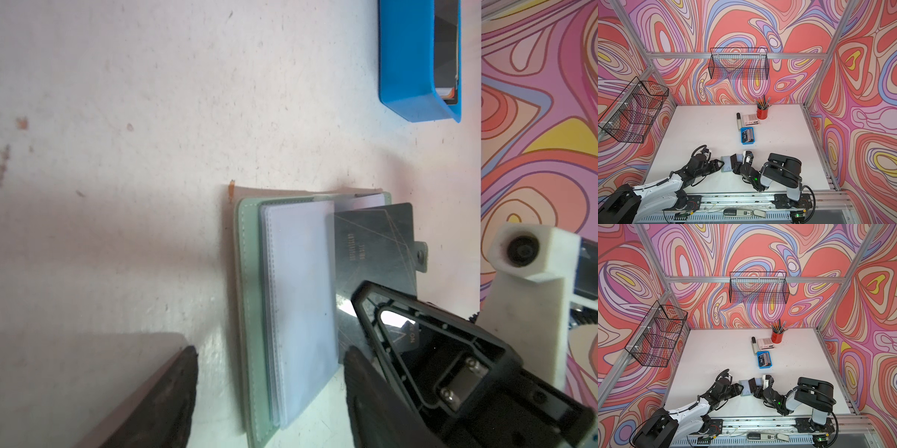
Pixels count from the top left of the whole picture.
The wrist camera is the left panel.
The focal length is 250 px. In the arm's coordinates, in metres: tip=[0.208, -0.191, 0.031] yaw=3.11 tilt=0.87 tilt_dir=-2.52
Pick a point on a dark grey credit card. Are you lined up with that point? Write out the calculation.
Dark grey credit card: pixel (371, 240)
Spot straight below the gripper: (247, 353)
Error right in the image: about 0.080 m
Error up in the image: about 0.042 m
Image right, in the arm's axes = (cos(yaw), sin(yaw)) = (cos(3.11), sin(3.11)) = (-1.000, 0.032)
Image up, in the arm's axes = (-sin(yaw), cos(yaw)) = (-0.032, -1.000)
Move = error right * image right + error up * image up = 0.080 * (-1.000, 0.032) + 0.042 * (-0.032, -1.000) = (-0.081, -0.039) m
New position = tip + move = (0.208, -0.191) + (-0.081, -0.039) = (0.127, -0.230) m
Distance to move = sqrt((-0.081)^2 + (-0.039)^2) = 0.090 m
Lined up (within 0.02 m)? 0.090 >= 0.02, so no
